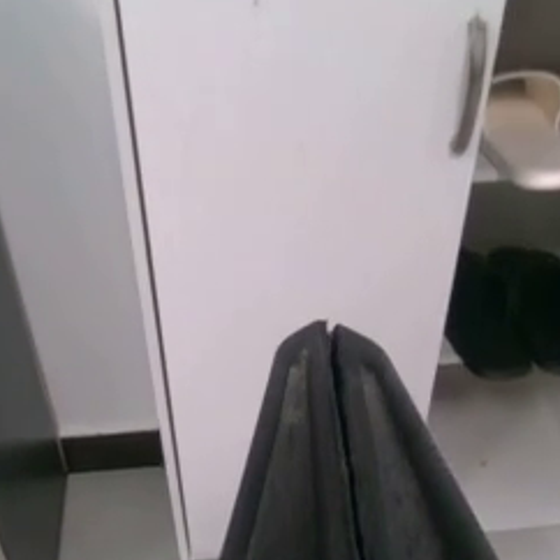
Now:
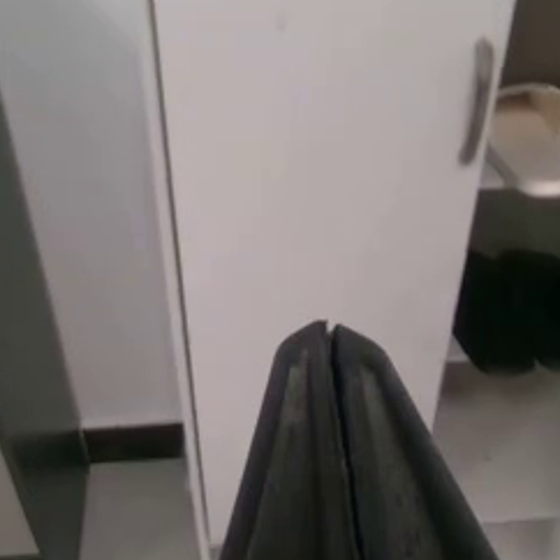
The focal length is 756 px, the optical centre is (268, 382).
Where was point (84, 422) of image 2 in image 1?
[62, 430]
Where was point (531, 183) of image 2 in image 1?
[527, 175]
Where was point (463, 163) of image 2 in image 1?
[456, 152]
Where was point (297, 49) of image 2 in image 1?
[275, 28]
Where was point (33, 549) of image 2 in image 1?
out of view
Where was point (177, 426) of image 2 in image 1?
[155, 433]
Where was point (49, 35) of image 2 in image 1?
[14, 21]
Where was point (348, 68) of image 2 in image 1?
[331, 48]
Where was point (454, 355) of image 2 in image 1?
[447, 357]
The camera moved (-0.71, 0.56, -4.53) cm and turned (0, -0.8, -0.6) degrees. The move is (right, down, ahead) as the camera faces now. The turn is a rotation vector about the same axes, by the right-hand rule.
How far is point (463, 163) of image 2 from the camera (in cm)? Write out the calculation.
Match in image 1: (456, 152)
Lens distortion: small
Without the rotation = (456, 152) rotated by (0, 0.8, 0.6) degrees = (470, 153)
Shift in y = 153 - 163 = -10 px
Pixels from centre = 153 - 382 = -229 px
Depth = (focal length * move down - pixels from centre * move ahead) / shift = (756 * 0.56 - (-229) * (-4.53)) / (-10) = (423.36 - 1037.37) / (-10) = -614.01 / (-10) = 61.4 cm
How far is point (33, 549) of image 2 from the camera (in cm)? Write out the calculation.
Match in image 1: out of view, so can't triangulate
Estimated depth: about 89.3 cm
